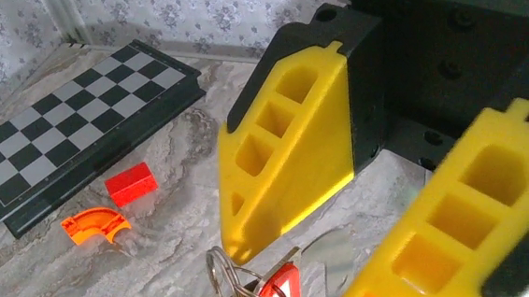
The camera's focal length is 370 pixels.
Would the checkerboard at x=95, y=118 fit inside a box that only just holds the red block at x=133, y=183? Answer: No.
In a smallest-to-largest lineup, would putting the red block at x=133, y=183 after the checkerboard at x=95, y=118 be a mistake? Answer: Yes.
